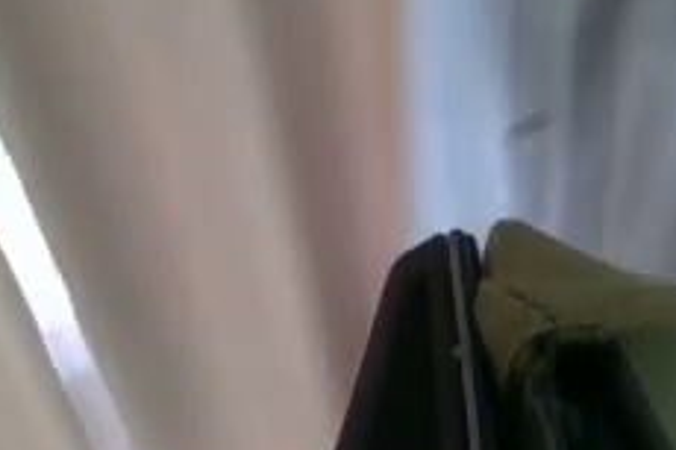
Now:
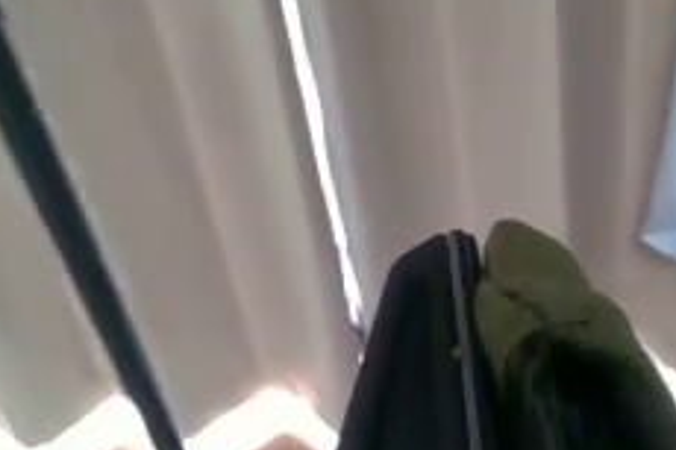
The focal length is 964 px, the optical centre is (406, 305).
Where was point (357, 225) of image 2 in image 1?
[116, 394]
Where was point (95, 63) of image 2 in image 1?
out of view
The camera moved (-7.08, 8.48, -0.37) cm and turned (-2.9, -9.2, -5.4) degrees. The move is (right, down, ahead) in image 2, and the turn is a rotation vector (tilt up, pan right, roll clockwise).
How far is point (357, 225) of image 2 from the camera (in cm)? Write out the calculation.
Match in image 1: (116, 394)
Lens distortion: small
Corrected for the turn = (116, 394) rotated by (2.9, 9.2, 5.4) degrees = (274, 323)
Disparity in y = 323 - 225 = 98 px
Pixels from centre = 323 - 305 = 18 px
Depth = (focal length · move down - pixels from centre · move ahead) / disparity = (964 · 8.48 - 18 · (-0.37)) / 98 = (8174.72 - (-6.66)) / 98 = 8181.38 / 98 = 83.5 cm
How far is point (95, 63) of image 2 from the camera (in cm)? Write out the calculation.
Match in image 1: out of view, so can't triangulate
Estimated depth ≈ 71.0 cm
